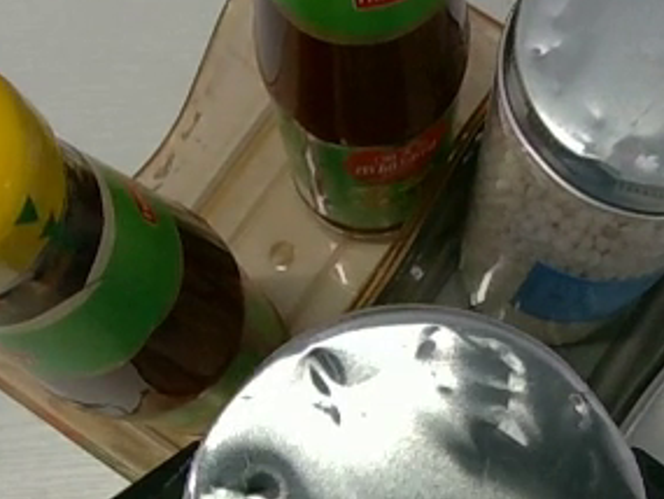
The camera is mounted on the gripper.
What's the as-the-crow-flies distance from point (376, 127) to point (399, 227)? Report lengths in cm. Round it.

7 cm

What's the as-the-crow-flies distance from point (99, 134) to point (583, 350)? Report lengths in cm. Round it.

18 cm

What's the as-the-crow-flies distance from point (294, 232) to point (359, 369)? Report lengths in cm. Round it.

21 cm

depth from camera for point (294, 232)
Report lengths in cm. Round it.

31 cm

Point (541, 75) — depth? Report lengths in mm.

161 mm

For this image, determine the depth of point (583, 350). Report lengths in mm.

290 mm

